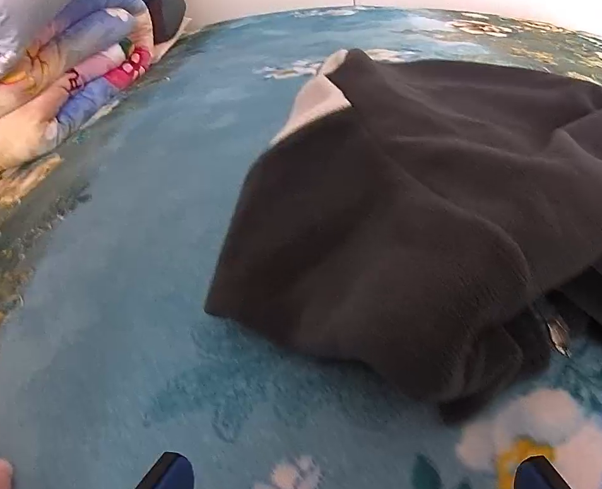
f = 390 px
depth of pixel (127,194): 350 millimeters
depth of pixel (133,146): 439 millimeters
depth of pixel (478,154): 160 millimeters
